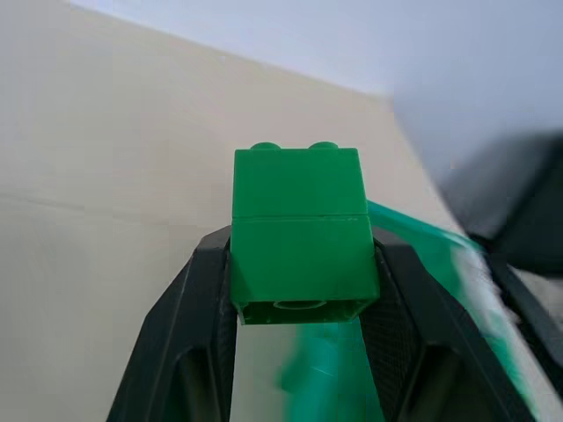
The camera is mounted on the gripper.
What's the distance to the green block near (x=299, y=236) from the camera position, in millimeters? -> approximately 77 millimeters
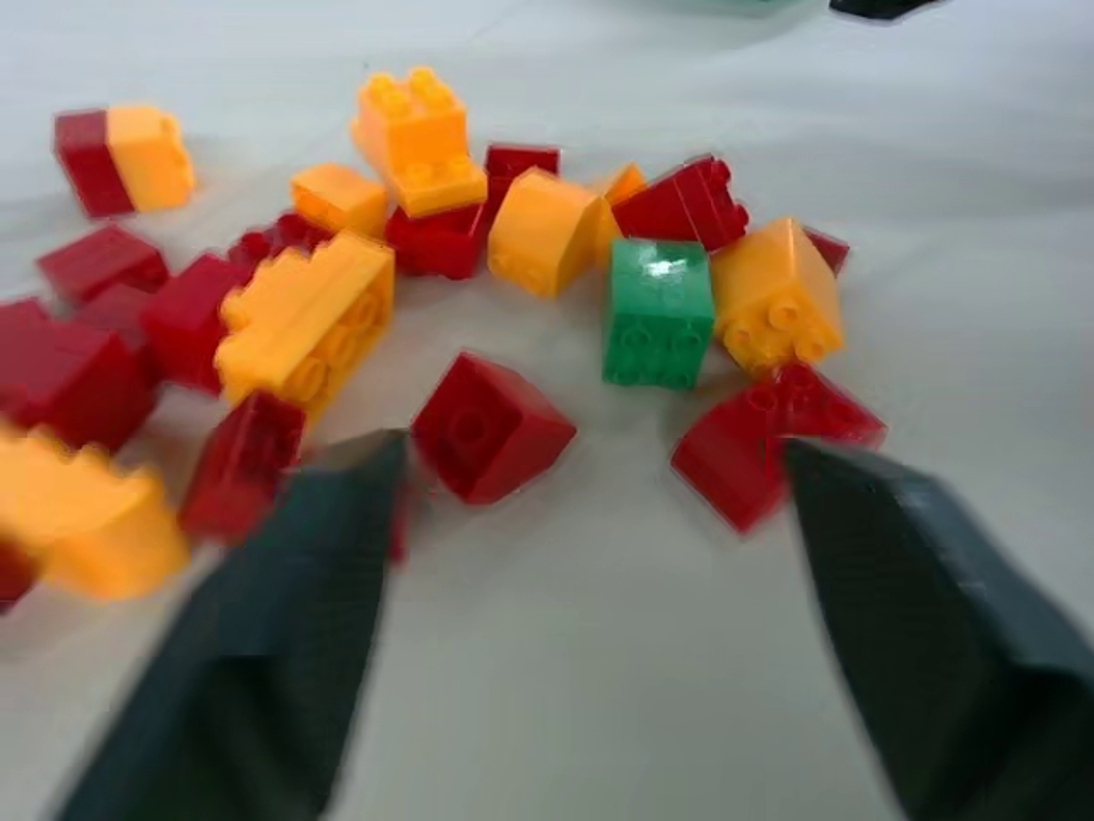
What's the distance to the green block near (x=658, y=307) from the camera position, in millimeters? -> approximately 193 millimeters
